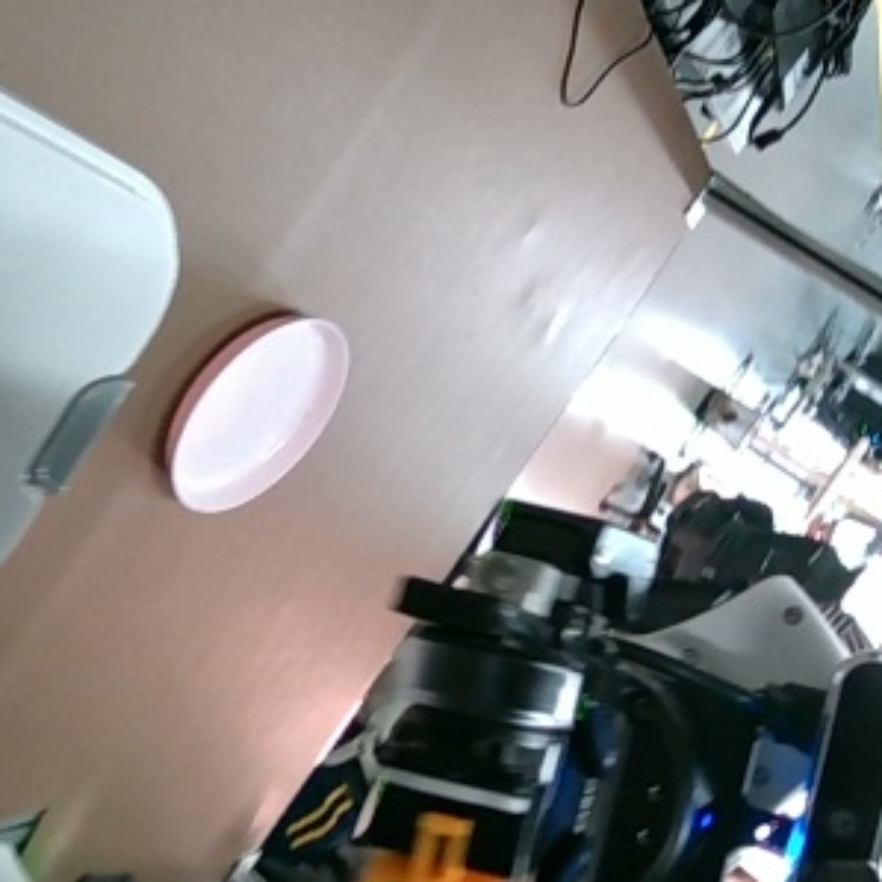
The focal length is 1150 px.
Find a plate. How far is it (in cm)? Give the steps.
Position in the image: (258, 405)
Edge pixels: (174, 492), (337, 329)
Size in pixels = √((337 - 174)² + (492 - 329)²) = 231 px
Real size ≈ 18.9 cm
Depth = focal length · real size / size in pixels = 1150 · 18.9 / 231 = 94.1 cm
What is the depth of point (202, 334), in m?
0.840
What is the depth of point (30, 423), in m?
0.508
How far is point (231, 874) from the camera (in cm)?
164.6
